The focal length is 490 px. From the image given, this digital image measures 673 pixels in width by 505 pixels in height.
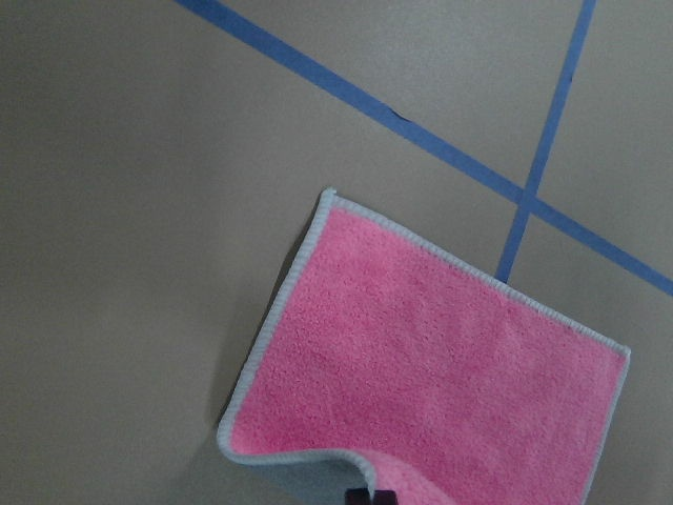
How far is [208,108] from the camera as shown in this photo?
21.9cm

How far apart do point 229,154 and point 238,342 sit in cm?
8.8

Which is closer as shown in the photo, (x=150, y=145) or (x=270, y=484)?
(x=150, y=145)

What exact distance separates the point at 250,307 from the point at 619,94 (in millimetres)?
277

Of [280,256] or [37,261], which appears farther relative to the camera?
[280,256]

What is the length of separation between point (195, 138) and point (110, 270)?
0.223 feet

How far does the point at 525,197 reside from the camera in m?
0.292

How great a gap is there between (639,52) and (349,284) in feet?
0.854

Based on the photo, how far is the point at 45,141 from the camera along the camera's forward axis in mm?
195

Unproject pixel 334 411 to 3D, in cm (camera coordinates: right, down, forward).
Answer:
(-0.1, 7.9, 24.6)

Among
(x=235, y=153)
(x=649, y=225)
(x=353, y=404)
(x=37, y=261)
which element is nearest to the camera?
(x=37, y=261)

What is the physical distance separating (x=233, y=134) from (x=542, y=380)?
23.1cm

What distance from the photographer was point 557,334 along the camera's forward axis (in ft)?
0.999

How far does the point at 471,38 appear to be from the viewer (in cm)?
27.1

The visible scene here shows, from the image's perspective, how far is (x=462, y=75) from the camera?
0.270 metres

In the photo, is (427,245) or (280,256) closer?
(280,256)

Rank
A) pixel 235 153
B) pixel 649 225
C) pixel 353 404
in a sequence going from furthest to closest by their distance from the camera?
pixel 649 225, pixel 353 404, pixel 235 153

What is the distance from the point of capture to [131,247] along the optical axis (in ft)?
0.689

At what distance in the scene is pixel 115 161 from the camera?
0.206 metres

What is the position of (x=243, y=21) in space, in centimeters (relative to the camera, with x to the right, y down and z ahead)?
(-4.3, -10.7, 22.3)

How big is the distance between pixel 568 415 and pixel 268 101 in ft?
0.862

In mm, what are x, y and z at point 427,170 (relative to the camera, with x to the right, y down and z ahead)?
(49, -45, 264)

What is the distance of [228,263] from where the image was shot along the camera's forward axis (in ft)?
0.742
